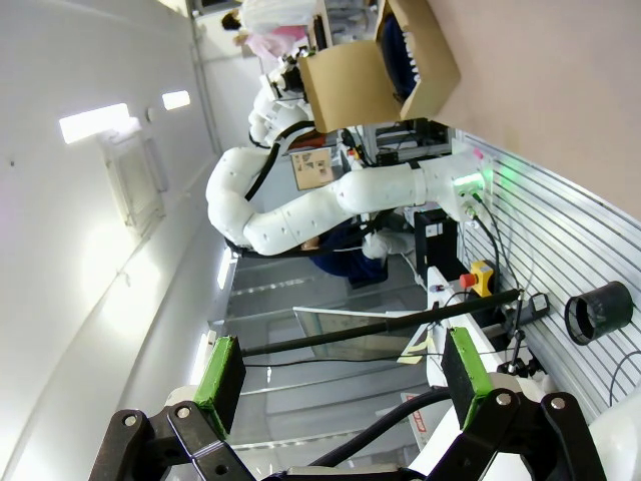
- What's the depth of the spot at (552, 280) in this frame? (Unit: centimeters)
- approx. 66.0 cm
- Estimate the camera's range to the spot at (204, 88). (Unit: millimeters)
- approx. 5817 mm
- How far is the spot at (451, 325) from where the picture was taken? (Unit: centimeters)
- approx. 104.6 cm
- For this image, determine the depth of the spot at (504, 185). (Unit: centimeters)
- approx. 79.6 cm
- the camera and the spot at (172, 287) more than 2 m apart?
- yes
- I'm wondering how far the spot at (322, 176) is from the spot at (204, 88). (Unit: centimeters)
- approx. 385.2 cm
